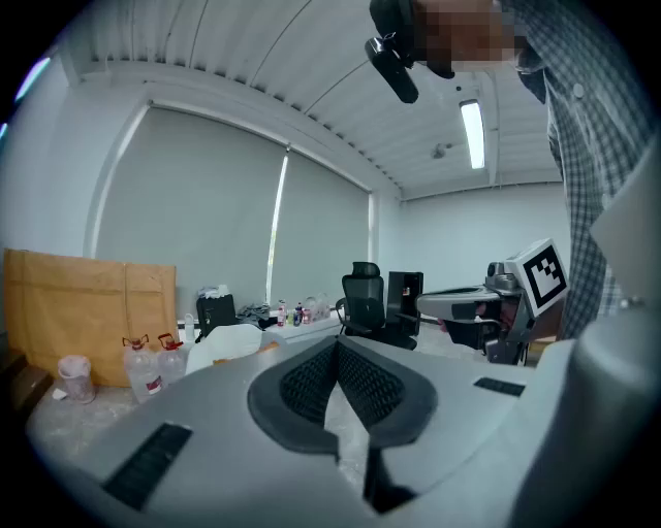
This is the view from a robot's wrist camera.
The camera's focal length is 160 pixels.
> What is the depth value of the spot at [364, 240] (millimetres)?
Estimated at 2732 millimetres.
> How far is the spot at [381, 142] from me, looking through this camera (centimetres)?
189.8 centimetres from the camera.
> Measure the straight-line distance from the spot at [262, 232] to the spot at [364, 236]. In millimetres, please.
Approximately 1741 millimetres.
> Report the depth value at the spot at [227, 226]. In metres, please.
Roughly 1.335 metres from the viewpoint.
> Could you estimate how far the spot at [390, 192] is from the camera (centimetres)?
Maybe 295.6 centimetres.
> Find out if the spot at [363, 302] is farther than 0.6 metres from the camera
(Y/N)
Y
